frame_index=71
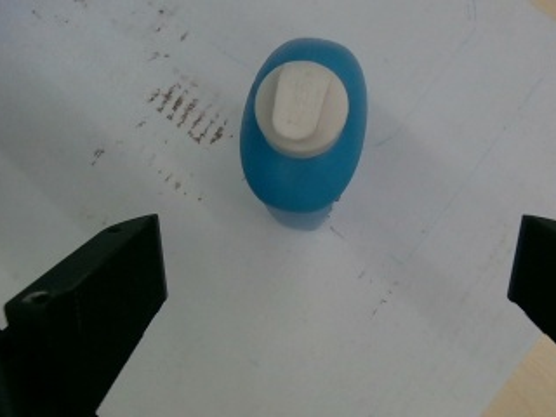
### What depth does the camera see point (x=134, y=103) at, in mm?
about 337mm

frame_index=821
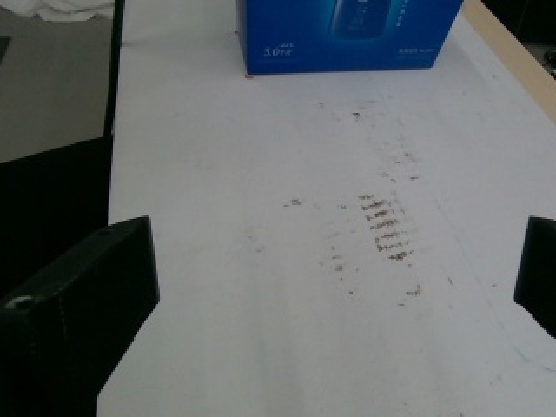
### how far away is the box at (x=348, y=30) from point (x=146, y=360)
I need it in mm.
about 386mm

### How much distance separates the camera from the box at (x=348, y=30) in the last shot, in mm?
about 424mm

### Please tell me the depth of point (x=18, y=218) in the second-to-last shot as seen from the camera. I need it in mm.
about 337mm

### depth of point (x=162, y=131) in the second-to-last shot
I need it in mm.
about 333mm

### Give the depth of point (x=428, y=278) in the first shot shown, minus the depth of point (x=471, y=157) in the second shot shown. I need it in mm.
-95mm

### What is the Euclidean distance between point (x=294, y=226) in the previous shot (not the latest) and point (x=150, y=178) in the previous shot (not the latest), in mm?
about 130mm

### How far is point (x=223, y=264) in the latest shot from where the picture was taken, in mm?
about 312mm

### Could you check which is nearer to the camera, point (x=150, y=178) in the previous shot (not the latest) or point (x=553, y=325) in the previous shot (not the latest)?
point (x=553, y=325) in the previous shot (not the latest)

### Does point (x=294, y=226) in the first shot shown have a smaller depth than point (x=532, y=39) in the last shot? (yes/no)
yes

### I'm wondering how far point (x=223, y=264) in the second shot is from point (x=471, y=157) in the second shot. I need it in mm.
about 288mm

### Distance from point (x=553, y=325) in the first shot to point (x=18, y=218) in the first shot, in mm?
about 383mm

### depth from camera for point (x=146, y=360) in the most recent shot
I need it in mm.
about 268mm

